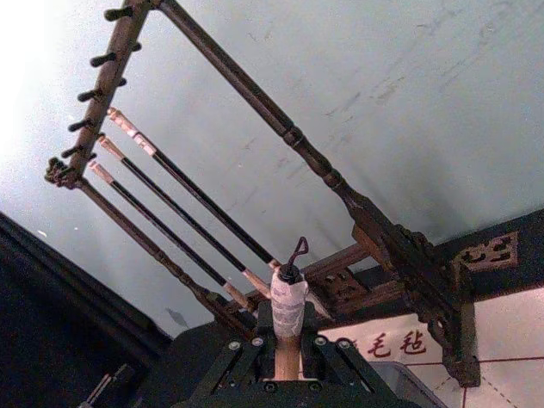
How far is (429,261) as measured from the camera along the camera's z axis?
27.0 centimetres

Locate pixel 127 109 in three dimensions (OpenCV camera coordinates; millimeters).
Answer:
(-190, -125, 444)

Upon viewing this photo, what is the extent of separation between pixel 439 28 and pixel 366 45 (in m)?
0.054

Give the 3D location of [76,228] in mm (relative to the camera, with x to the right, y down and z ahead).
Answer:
(-452, 57, 776)

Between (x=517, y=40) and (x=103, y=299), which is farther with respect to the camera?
(x=103, y=299)

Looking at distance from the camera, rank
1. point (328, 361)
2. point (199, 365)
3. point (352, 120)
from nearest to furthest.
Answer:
point (328, 361), point (352, 120), point (199, 365)

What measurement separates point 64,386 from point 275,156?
0.842 metres

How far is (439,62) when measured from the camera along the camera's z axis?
262mm

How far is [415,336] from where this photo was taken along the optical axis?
29.6 centimetres

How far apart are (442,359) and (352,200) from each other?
127 mm

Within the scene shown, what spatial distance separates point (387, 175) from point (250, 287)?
33.4 centimetres

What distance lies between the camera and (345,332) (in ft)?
1.219

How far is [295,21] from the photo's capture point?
28.8 cm

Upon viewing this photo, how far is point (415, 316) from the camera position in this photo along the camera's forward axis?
313 millimetres

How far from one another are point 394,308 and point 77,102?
50.3 cm

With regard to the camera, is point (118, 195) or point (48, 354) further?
point (48, 354)

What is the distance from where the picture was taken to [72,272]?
911mm

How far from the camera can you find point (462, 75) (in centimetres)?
26.1

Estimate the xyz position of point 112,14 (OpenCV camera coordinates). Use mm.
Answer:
(-99, -118, 207)

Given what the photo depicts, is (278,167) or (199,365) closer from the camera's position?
(278,167)

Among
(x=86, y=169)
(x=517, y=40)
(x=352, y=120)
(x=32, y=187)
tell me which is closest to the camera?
(x=517, y=40)

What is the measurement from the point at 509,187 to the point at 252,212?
0.295 metres

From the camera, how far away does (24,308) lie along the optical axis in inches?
33.15
